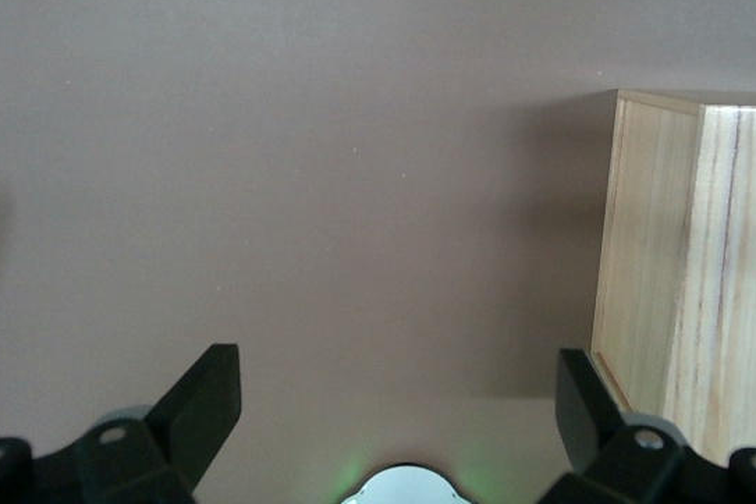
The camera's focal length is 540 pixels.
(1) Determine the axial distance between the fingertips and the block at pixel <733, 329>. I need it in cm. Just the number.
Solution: 29.5
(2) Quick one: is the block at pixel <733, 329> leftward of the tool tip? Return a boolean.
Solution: False
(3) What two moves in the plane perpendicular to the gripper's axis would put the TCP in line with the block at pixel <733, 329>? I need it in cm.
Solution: 27.1 right, 9.8 down
